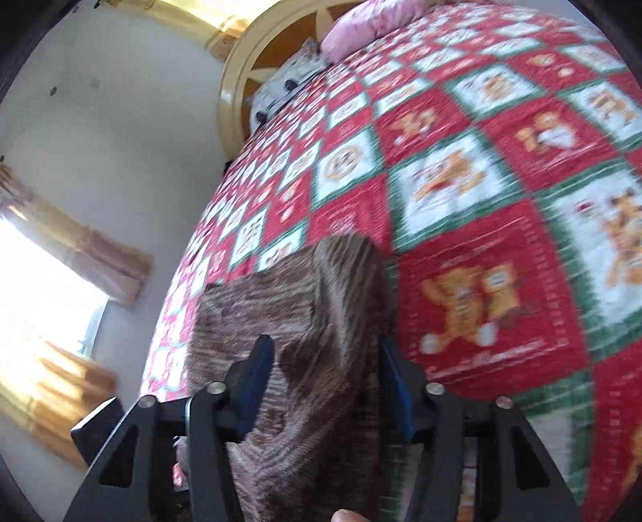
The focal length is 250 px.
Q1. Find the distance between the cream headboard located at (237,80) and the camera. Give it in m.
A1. 1.150 meters.

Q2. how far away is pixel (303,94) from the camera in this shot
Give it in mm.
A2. 821 millimeters.

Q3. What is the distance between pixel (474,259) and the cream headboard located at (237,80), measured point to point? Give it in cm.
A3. 175.6 centimeters.

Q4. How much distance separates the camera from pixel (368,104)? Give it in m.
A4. 0.300 meters.

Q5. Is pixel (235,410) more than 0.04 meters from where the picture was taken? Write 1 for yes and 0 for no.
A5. 1

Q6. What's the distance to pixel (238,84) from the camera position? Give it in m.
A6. 1.173 meters.

